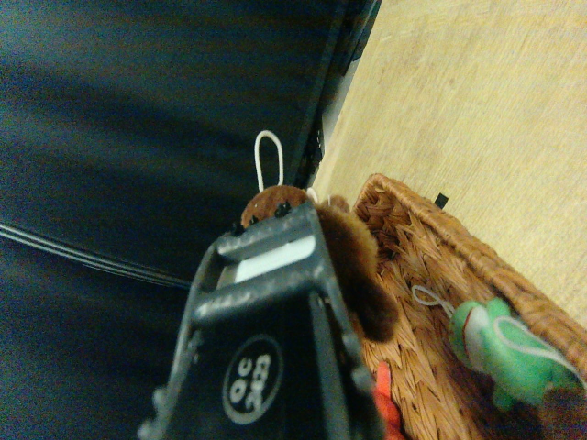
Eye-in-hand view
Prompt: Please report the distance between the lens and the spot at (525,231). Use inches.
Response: About 7.4 inches.

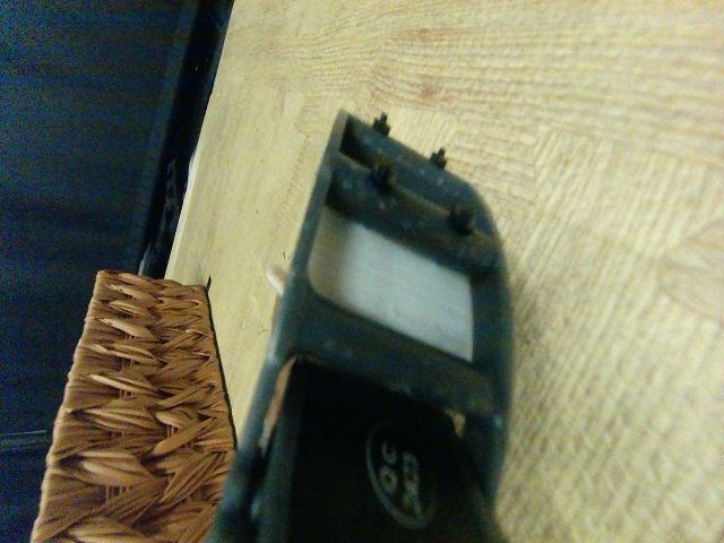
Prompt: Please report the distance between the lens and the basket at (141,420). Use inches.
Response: About 6.6 inches.

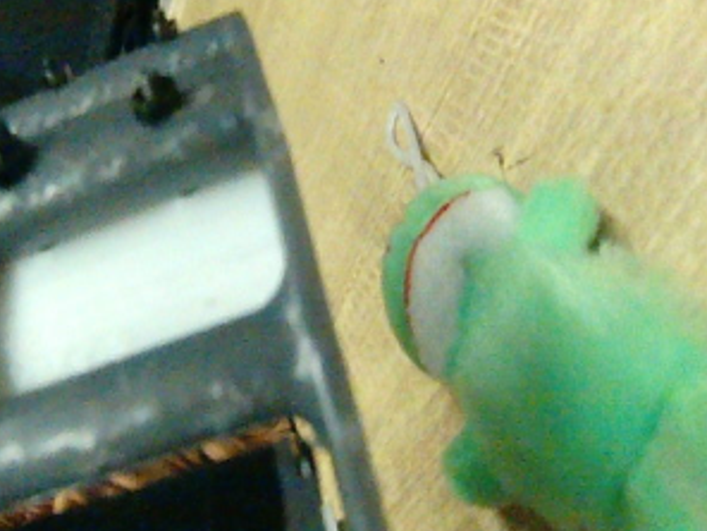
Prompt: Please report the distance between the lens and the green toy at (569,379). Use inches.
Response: About 4.1 inches.

